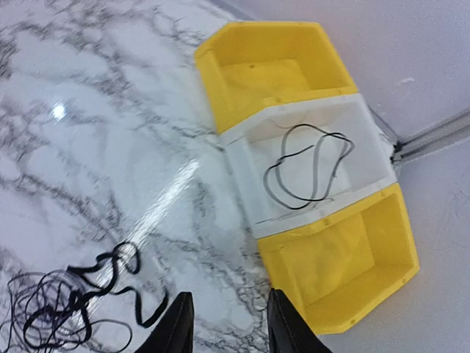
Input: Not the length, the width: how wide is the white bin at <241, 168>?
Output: approx. 11.9 cm
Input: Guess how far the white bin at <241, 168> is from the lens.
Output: approx. 26.8 cm
